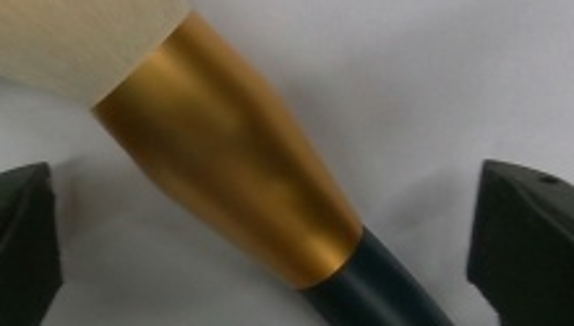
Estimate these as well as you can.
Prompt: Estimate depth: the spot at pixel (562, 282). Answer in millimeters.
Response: ~77 mm

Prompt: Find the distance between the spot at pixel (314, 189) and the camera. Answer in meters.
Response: ~0.089 m

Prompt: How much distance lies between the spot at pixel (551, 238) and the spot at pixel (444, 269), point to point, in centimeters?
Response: ~4.2 cm

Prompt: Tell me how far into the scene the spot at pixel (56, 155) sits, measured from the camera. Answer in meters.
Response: ~0.099 m

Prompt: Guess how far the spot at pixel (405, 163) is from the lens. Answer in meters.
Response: ~0.114 m

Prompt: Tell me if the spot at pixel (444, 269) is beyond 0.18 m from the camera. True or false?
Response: False

